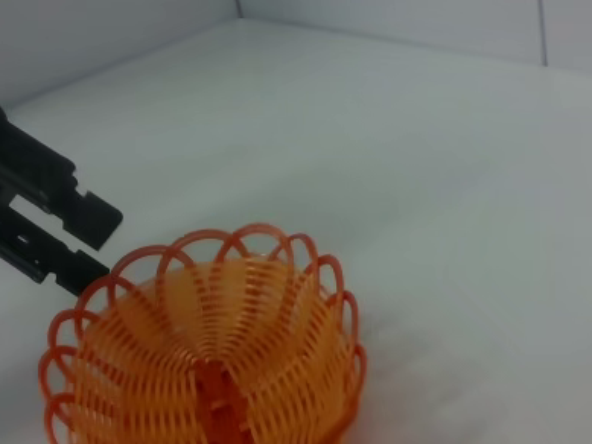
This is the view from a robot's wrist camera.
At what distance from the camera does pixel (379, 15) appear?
74.4 cm

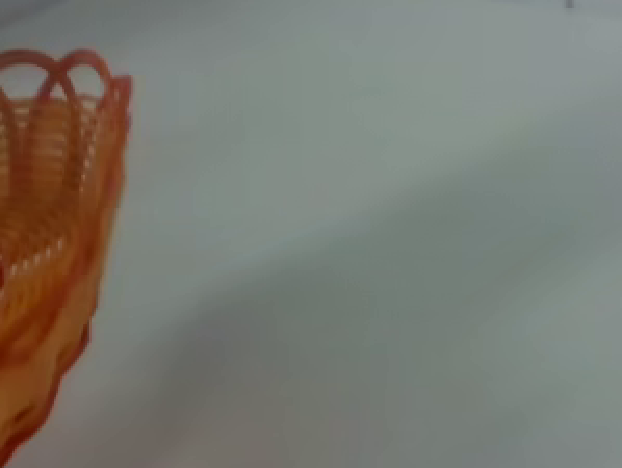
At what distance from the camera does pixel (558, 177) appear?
47.8 cm

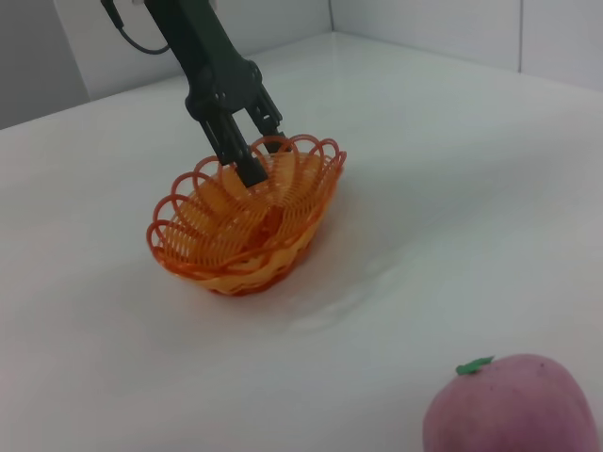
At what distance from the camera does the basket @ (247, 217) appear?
41.3 cm

